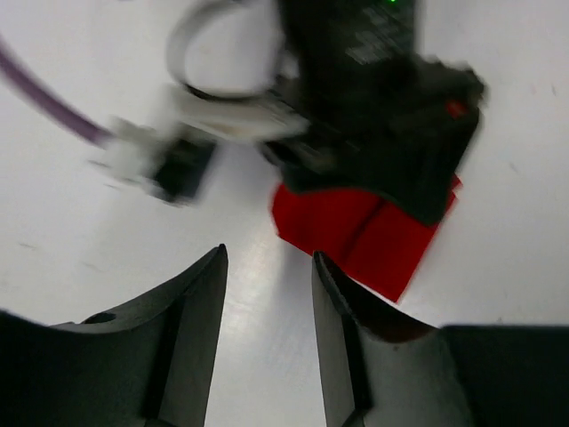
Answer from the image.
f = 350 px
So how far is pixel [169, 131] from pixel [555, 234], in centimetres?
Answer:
Straight line: 25.0 centimetres.
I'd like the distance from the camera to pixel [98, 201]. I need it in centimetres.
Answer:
About 26.9 centimetres from the camera.
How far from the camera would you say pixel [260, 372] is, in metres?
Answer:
Estimated at 0.253 metres.
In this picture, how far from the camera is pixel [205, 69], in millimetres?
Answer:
261 millimetres, roughly.
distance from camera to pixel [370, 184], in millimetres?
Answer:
173 millimetres or so.
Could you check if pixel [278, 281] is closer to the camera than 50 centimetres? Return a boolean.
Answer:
true
